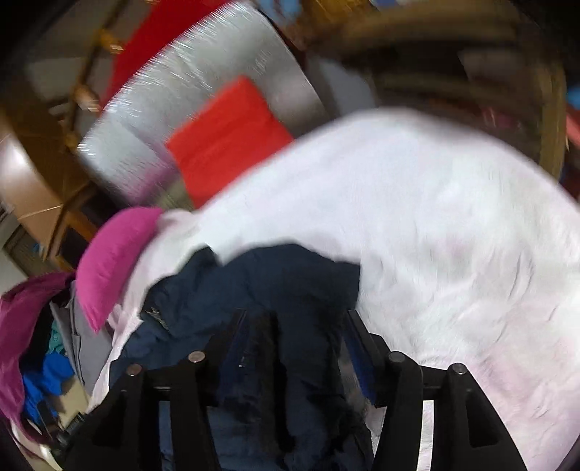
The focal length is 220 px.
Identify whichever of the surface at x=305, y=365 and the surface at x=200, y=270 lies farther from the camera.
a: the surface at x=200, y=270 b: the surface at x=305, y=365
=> a
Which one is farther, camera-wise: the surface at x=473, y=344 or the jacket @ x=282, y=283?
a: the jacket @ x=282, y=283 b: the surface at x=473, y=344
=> a
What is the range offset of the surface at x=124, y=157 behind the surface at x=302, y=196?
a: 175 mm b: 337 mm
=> b
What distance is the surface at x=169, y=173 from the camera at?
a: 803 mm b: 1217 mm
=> a
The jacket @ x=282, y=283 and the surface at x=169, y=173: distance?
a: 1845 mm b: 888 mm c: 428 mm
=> b
